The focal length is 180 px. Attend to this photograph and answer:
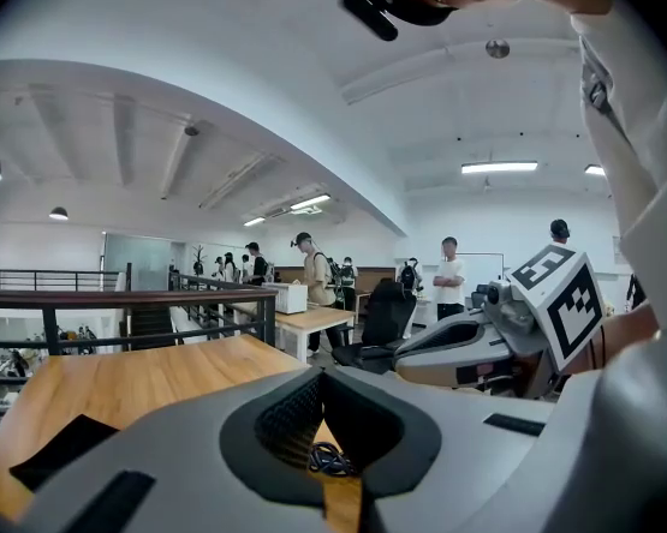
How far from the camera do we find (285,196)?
475.7 centimetres

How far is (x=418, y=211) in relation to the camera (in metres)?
4.137

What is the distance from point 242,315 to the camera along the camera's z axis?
1.824m

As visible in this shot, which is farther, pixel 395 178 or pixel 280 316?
pixel 395 178

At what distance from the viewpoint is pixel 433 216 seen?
12.978 ft

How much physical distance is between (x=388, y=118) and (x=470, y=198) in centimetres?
263.8

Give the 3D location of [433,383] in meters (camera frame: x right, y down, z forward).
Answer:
(0.091, 0.102, 0.133)

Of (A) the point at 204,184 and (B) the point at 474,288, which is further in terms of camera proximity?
(A) the point at 204,184

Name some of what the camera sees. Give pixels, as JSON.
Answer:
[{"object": "railing", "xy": [113, 297]}, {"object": "bag", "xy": [61, 443]}, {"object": "cord", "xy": [326, 459]}]

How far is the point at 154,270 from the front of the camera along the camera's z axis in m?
4.422

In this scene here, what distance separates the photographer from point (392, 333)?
1581 mm

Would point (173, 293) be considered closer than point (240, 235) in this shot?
Yes

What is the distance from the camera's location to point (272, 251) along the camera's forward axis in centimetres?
657.5

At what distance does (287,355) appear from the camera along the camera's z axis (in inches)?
28.42

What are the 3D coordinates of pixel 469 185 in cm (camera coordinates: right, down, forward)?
(314.6, -190.6, 357.0)

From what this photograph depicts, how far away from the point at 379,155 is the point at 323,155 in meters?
1.658

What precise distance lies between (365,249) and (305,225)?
2256mm

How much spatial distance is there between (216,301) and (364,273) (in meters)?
4.203
